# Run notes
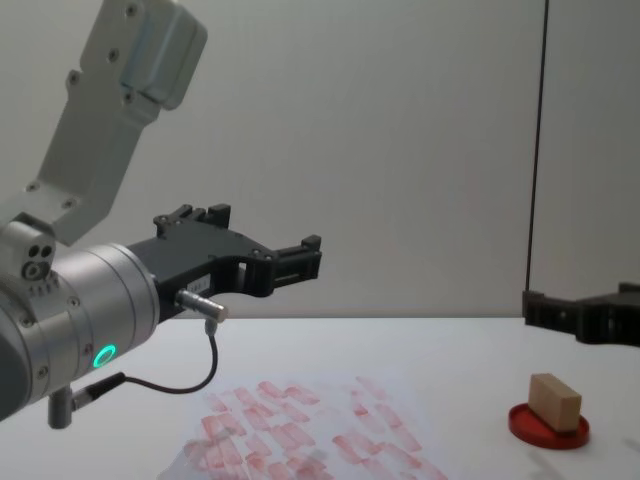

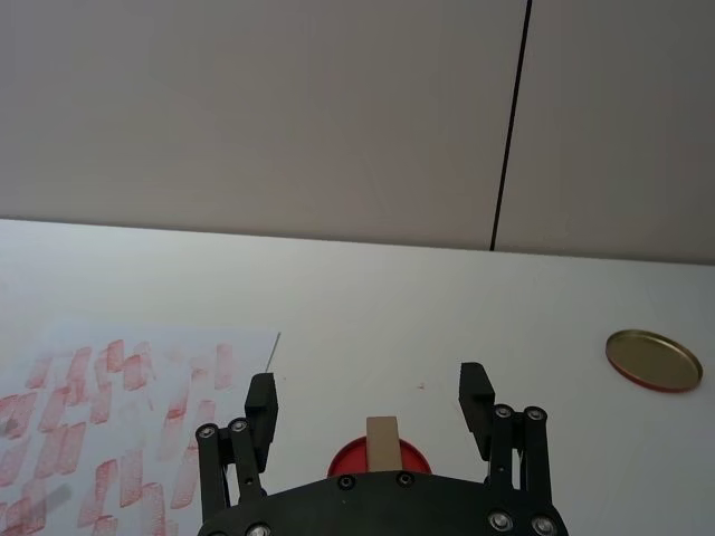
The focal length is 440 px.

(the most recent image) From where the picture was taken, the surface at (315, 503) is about 0.108 m away.
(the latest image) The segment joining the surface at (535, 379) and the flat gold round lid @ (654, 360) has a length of 0.096 m.
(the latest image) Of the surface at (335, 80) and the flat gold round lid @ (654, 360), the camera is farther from the surface at (335, 80).
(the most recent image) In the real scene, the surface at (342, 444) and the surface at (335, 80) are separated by 0.321 m, point to point.
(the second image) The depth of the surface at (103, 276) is 0.453 m.
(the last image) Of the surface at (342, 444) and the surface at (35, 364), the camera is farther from the surface at (35, 364).
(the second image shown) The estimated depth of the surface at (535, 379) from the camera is 0.335 m.
